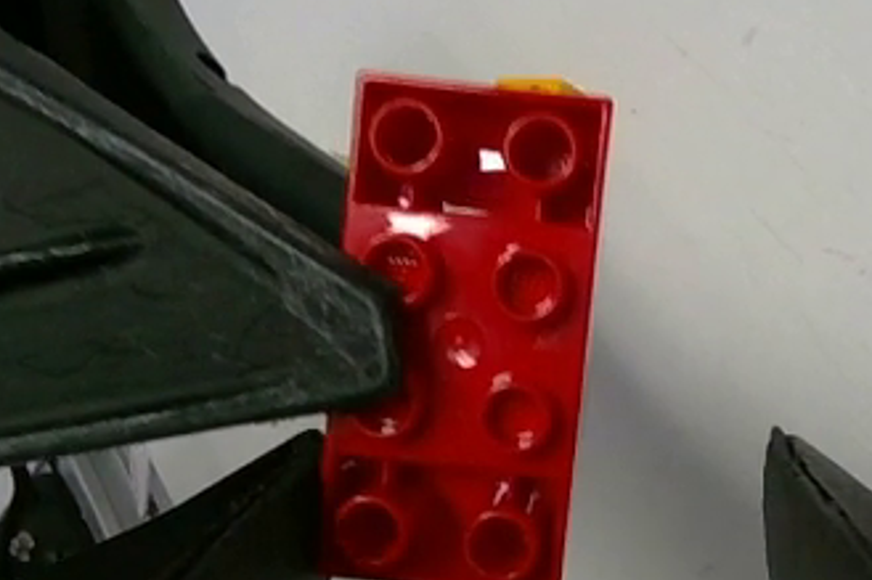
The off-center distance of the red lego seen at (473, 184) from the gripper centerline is 0.009 m to the left.
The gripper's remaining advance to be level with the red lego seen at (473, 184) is 0.013 m.
